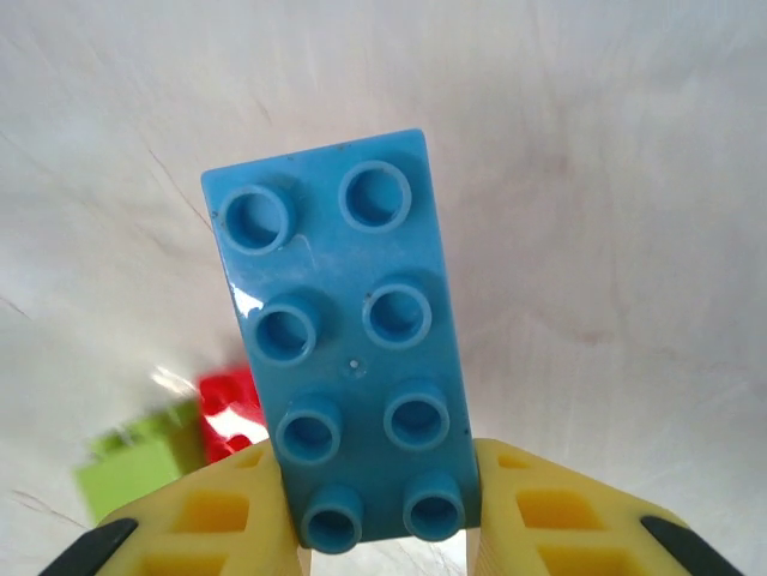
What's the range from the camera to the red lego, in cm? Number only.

14.0

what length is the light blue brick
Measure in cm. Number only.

6.0

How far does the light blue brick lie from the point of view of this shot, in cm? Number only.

6.4

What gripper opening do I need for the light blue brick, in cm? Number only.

3.0

